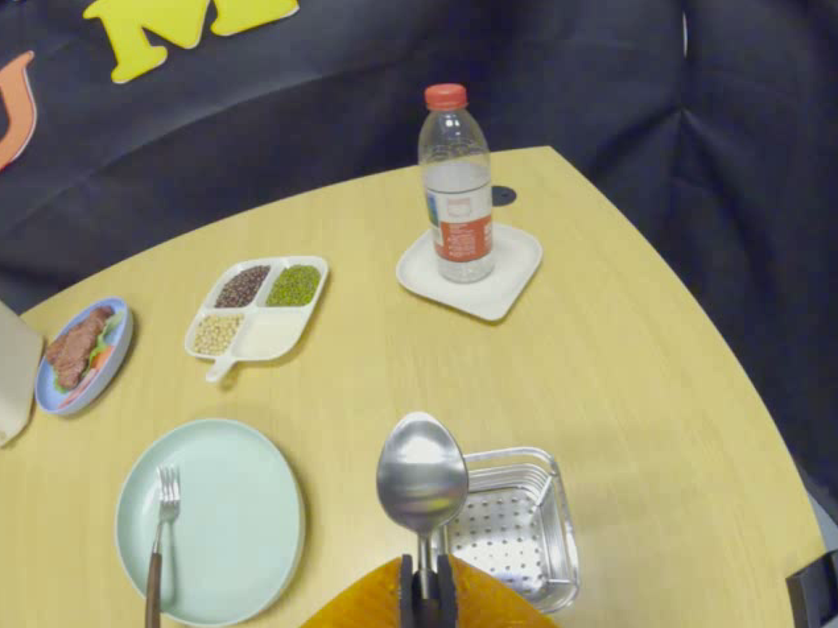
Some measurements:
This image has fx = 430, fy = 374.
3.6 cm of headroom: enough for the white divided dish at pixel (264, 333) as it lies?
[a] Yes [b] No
a
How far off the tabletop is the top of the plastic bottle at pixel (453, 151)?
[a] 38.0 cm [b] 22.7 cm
b
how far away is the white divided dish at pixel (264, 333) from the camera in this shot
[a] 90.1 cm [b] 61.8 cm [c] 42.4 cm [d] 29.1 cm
c
